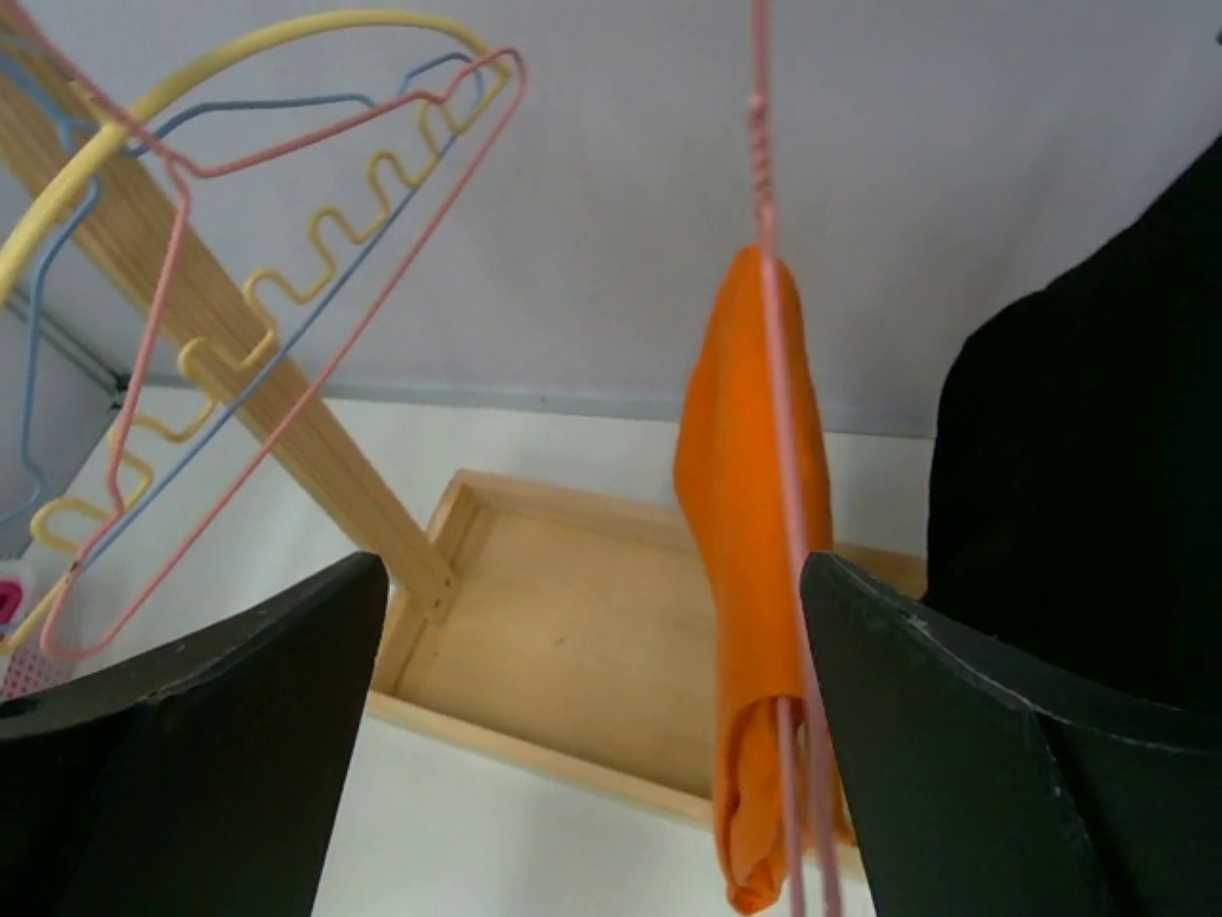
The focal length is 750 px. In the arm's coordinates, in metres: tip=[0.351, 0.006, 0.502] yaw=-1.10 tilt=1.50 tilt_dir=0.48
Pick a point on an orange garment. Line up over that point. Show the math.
Orange garment: at (728, 476)
Spot straight below the gripper: (721, 880)
Gap right in the picture ~ 0.031 m
Gap up in the picture ~ 0.103 m
Picture right, in the arm's axes = (cos(yaw), sin(yaw)) = (cos(-1.10), sin(-1.10)) = (0.454, -0.891)
Picture up, in the arm's axes = (-sin(yaw), cos(yaw)) = (0.891, 0.454)
Move = gap right * picture right + gap up * picture up = 0.031 * (0.454, -0.891) + 0.103 * (0.891, 0.454) = (0.106, 0.019) m
New position = tip + move = (0.351, 0.006) + (0.106, 0.019) = (0.457, 0.025) m
Length of the move = sqrt(0.106**2 + 0.019**2) = 0.108 m
Lined up before the move (within 0.02 m)? 0.108 >= 0.02, so no
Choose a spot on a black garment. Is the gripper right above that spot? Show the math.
Black garment: at (1075, 482)
Spot straight below the gripper: (721, 880)
Gap right in the picture ~ 0.154 m
Gap up in the picture ~ 0.079 m
Picture right, in the arm's axes = (cos(yaw), sin(yaw)) = (cos(-1.10), sin(-1.10)) = (0.454, -0.891)
Picture up, in the arm's axes = (-sin(yaw), cos(yaw)) = (0.891, 0.454)
Move = gap right * picture right + gap up * picture up = 0.154 * (0.454, -0.891) + 0.079 * (0.891, 0.454) = (0.140, -0.101) m
New position = tip + move = (0.351, 0.006) + (0.140, -0.101) = (0.491, -0.095) m
Length of the move = sqrt(0.140**2 + (-0.101)**2) = 0.173 m
Lined up (within 0.02 m)? 0.173 >= 0.02, so no
